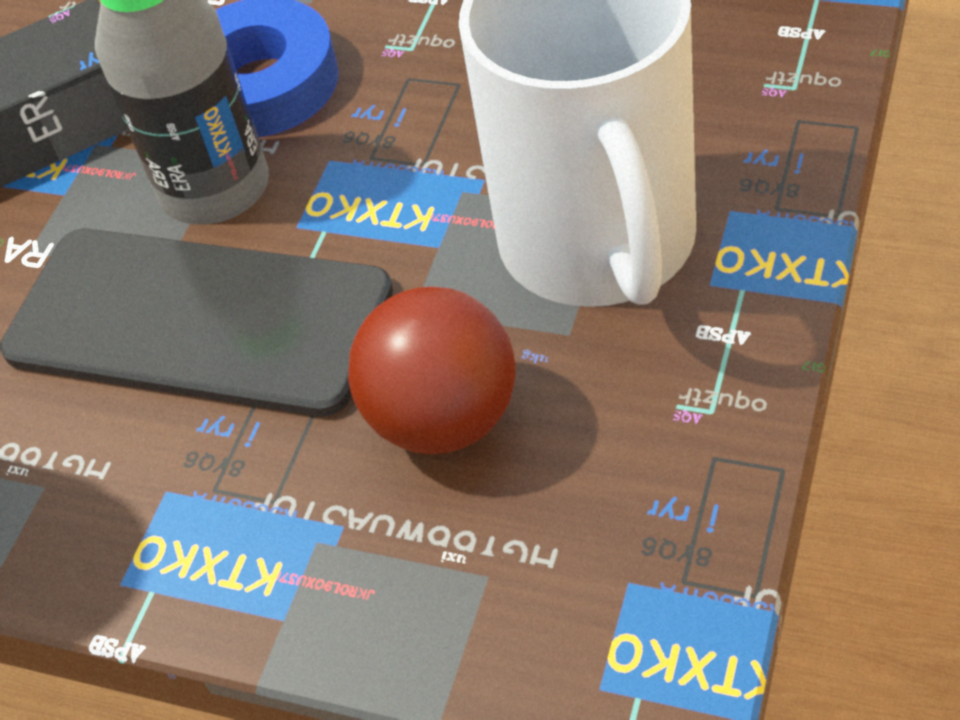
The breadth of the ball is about 2.2 inches.
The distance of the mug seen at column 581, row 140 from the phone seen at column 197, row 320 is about 6.6 inches.
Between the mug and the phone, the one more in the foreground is the mug.
